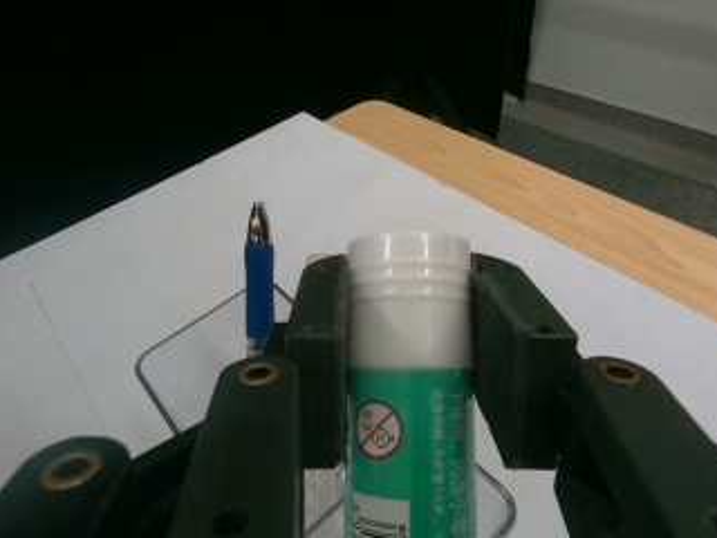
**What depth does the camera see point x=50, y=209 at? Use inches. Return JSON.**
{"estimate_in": 25}

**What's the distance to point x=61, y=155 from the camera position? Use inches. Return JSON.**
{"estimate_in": 24}

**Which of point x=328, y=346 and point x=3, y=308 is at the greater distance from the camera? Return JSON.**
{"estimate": "point x=3, y=308"}

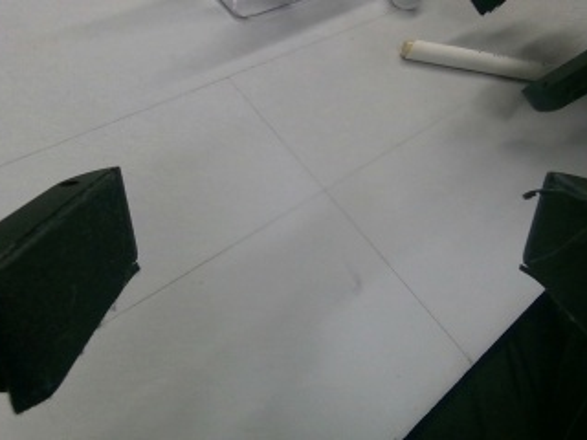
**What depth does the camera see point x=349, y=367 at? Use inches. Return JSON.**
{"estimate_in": 7}

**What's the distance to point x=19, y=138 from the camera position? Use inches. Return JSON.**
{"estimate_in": 8}

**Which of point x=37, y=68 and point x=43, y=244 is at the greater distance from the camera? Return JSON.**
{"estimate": "point x=37, y=68"}

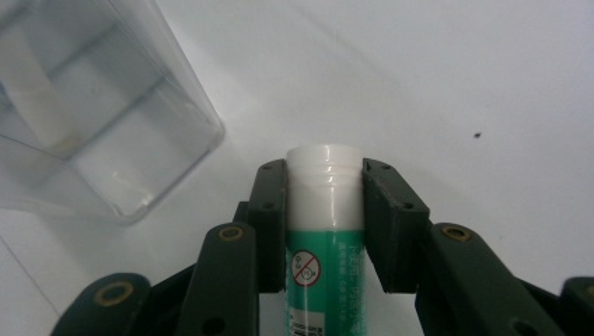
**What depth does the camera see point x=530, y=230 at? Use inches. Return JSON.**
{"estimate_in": 5}

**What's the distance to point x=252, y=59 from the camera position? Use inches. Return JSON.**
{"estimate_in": 6}

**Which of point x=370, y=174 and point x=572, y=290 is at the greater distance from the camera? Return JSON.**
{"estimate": "point x=370, y=174"}

